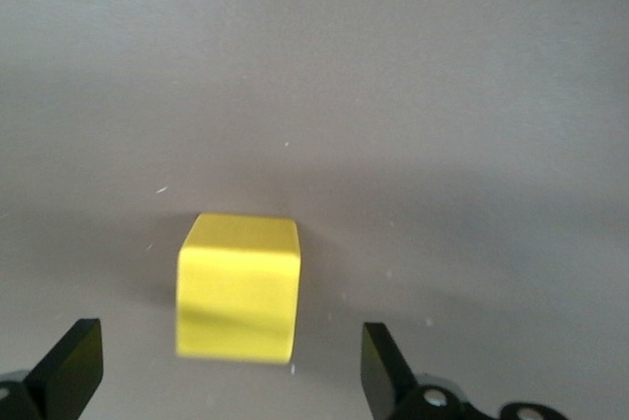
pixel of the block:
(240, 289)
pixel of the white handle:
White handle not visible.
